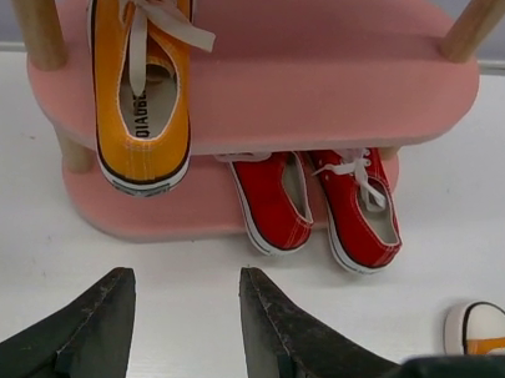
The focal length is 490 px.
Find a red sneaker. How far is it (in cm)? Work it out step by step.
Pixel: (269, 180)
Endpoints: (242, 207), (307, 196)
Span in the image = √((307 − 242)² + (207 − 196)²) = 66 px
Physical span ≈ 6.9 cm
Depth = focal length × physical span ÷ span in the image = 490 × 6.9 ÷ 66 = 51.2 cm
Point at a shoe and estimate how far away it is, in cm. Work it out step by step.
Pixel: (364, 227)
Endpoints: (328, 215), (392, 199)
Span in the image = √((392 − 328)² + (215 − 199)²) = 66 px
Physical span ≈ 6.6 cm
Depth = focal length × physical span ÷ span in the image = 490 × 6.6 ÷ 66 = 49.0 cm
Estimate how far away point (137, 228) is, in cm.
52.7
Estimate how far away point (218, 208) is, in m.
0.542
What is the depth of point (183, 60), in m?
0.331
